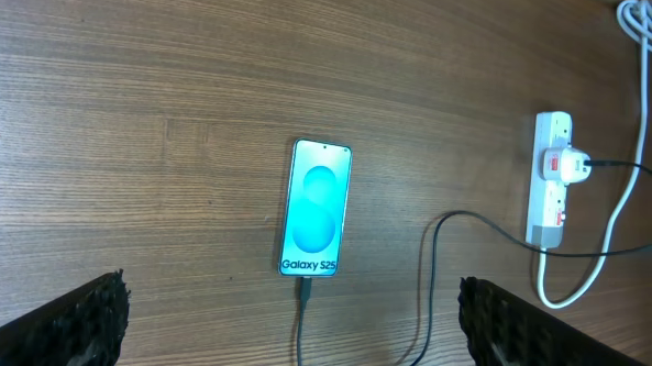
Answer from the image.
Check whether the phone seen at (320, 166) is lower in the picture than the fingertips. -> No.
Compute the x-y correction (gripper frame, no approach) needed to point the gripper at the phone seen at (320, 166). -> 2.1 centimeters right; 9.6 centimeters down.
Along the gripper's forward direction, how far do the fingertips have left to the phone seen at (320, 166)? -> Roughly 27.9 centimeters.
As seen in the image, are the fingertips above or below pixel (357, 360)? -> Above.
